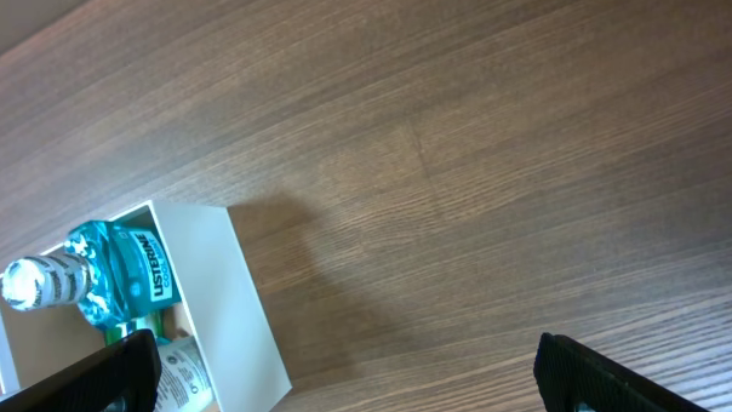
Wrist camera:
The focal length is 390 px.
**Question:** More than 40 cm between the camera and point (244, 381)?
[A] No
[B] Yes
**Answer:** A

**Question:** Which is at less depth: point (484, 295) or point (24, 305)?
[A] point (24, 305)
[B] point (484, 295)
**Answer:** A

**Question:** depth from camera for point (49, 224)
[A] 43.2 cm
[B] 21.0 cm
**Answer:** A

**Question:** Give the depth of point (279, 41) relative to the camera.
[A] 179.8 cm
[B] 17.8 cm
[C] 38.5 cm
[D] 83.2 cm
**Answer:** C

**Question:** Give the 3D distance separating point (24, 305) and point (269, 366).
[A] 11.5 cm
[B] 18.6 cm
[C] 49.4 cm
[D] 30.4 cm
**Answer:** B

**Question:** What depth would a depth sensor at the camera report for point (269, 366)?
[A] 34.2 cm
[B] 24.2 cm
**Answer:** A

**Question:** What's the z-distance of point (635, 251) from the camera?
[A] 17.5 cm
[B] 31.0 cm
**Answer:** B

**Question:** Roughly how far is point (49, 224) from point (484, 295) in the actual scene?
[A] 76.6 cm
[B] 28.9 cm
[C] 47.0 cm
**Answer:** C

